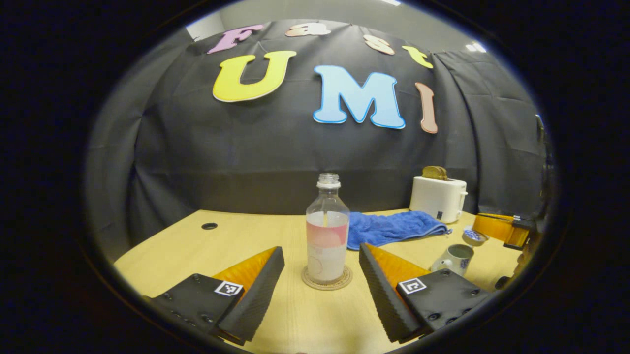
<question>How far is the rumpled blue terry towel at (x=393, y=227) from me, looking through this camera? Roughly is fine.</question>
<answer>0.38 metres</answer>
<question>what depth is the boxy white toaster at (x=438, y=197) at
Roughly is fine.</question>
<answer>0.42 metres</answer>
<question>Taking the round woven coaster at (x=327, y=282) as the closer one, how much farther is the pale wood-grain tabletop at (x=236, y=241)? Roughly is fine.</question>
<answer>0.14 metres</answer>
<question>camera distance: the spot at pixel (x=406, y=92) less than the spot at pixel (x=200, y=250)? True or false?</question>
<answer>false</answer>
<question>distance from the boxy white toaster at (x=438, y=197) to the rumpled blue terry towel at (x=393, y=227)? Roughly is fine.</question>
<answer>0.23 metres</answer>
